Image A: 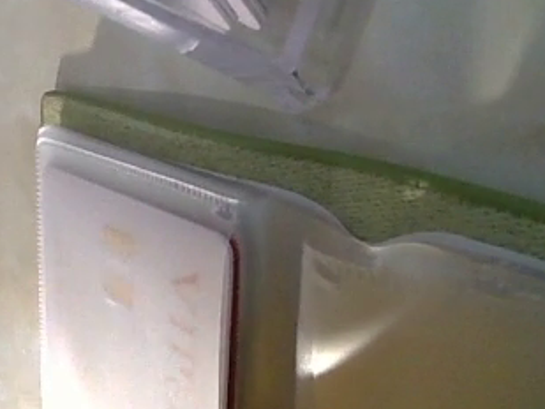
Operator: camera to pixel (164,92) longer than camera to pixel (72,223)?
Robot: No.
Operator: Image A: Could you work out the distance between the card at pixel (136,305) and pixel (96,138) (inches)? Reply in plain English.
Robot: The vector from the card at pixel (136,305) to pixel (96,138) has a length of 1.3 inches.
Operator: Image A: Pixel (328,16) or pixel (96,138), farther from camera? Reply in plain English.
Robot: Measured from the camera, the farther of pixel (328,16) and pixel (96,138) is pixel (96,138).
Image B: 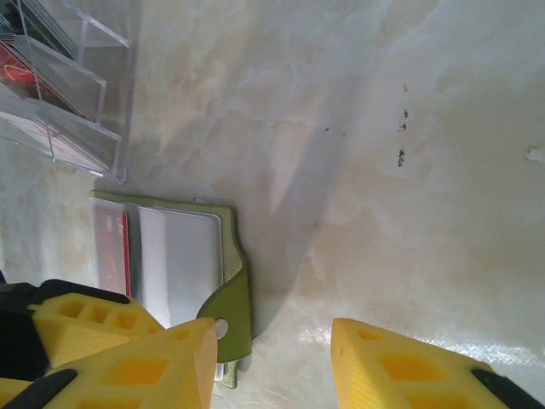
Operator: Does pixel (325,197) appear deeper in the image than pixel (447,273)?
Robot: Yes.
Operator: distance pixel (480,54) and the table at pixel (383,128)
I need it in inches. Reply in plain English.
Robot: The distance from pixel (480,54) to the table at pixel (383,128) is 1.5 inches.
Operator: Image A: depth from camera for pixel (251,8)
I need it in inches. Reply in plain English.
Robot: Pixel (251,8) is at a depth of 3.0 inches.
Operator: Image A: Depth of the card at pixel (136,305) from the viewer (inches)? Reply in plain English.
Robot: The scene depth at the card at pixel (136,305) is 4.8 inches.
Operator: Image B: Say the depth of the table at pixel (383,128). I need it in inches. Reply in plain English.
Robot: The table at pixel (383,128) is at a depth of 5.0 inches.
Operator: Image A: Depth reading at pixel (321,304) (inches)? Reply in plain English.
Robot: The distance from the camera to pixel (321,304) is 3.7 inches.
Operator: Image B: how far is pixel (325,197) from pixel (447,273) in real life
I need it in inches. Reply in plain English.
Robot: The estimated distance from pixel (325,197) to pixel (447,273) is 2.2 inches.
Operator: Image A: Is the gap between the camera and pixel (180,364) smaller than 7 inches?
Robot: Yes.
